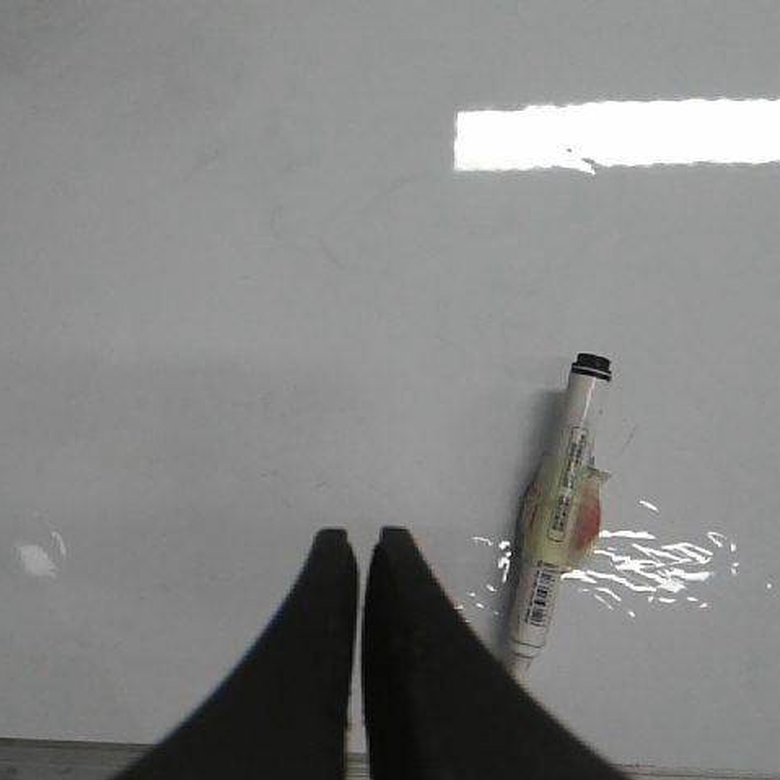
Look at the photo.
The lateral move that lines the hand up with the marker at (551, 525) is 7 centimeters to the right.
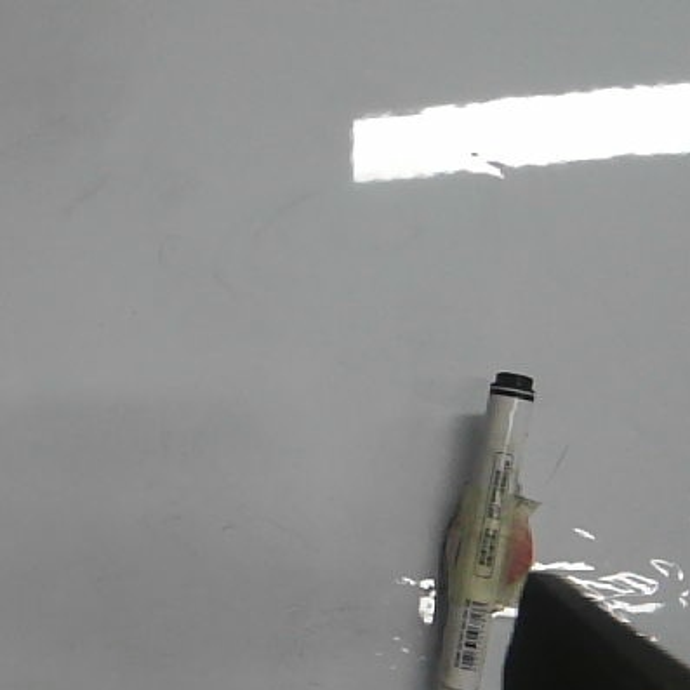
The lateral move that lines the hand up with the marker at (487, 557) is 9 centimeters to the right.
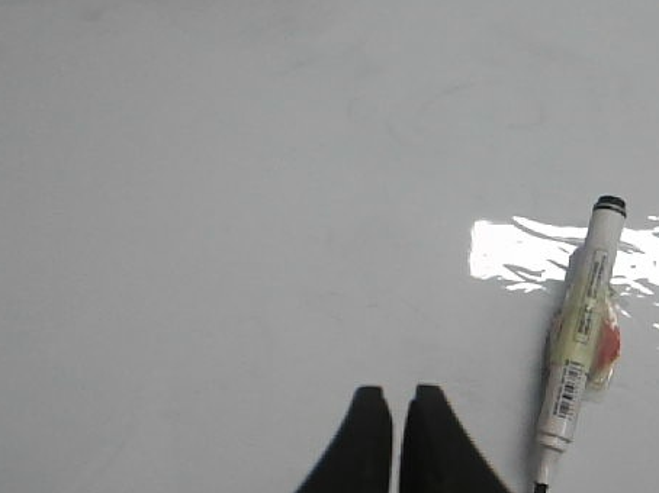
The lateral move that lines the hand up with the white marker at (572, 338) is 8 centimeters to the right.
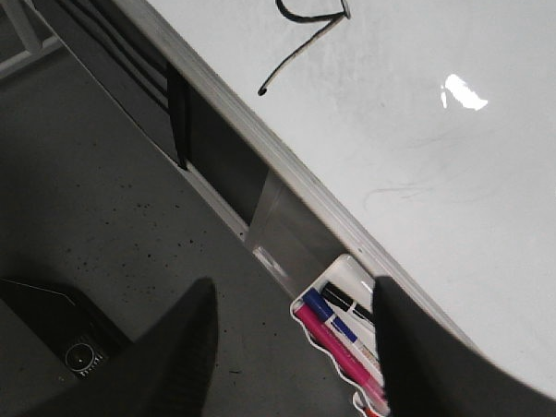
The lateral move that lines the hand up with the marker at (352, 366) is 5 centimeters to the right.
